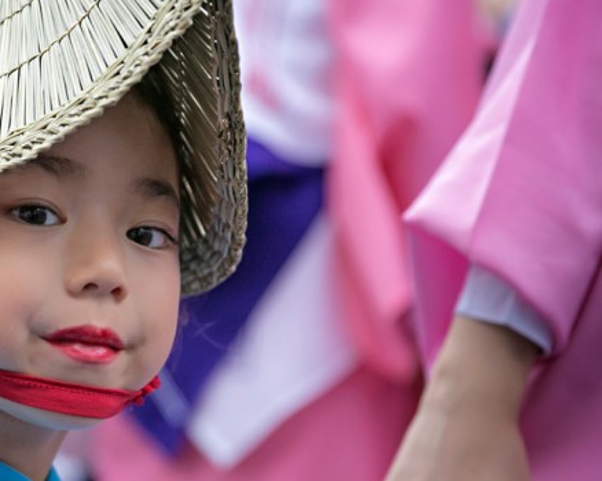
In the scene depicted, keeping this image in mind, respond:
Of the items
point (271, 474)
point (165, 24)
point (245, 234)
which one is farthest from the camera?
point (271, 474)

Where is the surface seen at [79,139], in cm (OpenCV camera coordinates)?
(-18, -8, 114)

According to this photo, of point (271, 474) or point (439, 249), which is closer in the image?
point (439, 249)

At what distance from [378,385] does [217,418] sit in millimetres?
271

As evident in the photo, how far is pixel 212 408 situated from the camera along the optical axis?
225 centimetres

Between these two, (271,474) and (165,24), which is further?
(271,474)

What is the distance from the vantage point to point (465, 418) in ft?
4.64

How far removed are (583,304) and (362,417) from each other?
2.91 ft

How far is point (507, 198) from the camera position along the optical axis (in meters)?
1.42

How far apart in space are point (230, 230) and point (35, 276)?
9.7 inches

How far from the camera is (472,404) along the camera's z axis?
55.8 inches

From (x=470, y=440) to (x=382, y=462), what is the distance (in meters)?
0.89

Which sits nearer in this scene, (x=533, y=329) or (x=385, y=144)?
(x=533, y=329)

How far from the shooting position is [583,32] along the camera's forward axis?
4.87ft

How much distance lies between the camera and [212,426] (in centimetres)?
225

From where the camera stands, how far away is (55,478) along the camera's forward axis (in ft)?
4.22

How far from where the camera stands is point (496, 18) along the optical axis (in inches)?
114

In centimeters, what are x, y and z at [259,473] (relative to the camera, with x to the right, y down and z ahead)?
(-7, 38, 227)

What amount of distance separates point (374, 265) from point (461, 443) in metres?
0.81

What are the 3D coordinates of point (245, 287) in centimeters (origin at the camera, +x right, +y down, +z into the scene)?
(-9, 7, 219)

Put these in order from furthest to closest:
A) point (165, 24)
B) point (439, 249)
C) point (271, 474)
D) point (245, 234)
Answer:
point (271, 474) > point (439, 249) > point (245, 234) > point (165, 24)

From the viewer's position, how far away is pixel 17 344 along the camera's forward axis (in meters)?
1.11

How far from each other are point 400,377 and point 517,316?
0.82m
